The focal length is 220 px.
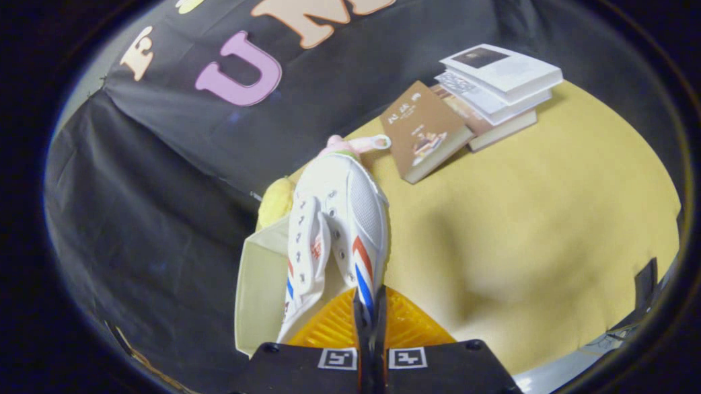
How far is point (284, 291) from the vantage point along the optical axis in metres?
0.43

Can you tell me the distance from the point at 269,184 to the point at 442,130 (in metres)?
0.88

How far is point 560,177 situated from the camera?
24.0 centimetres

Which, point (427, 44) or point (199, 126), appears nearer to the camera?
point (427, 44)

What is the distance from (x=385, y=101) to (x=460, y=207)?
0.59m

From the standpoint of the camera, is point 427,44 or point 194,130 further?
point 194,130

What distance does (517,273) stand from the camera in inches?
9.28

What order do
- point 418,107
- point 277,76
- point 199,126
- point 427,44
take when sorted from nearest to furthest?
point 418,107 → point 427,44 → point 277,76 → point 199,126

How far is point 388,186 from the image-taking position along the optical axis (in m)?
0.49

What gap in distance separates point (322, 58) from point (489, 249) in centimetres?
77.7

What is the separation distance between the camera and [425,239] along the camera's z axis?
0.37 meters

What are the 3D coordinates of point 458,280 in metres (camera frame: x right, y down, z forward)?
(0.167, 0.150, 0.293)

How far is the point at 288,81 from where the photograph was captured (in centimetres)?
67.0

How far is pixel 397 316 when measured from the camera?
0.10 meters

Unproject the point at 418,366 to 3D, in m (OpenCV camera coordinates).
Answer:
(0.021, 0.067, 0.051)

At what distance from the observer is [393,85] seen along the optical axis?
27.34 inches

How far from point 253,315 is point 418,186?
0.44 m

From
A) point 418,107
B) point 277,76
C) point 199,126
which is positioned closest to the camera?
point 418,107

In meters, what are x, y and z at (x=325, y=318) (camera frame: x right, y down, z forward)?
(-0.015, 0.071, 0.098)

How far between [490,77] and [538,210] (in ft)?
1.00

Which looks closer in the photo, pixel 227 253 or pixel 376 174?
pixel 376 174

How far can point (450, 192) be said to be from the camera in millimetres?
378

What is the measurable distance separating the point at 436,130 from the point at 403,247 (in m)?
0.27
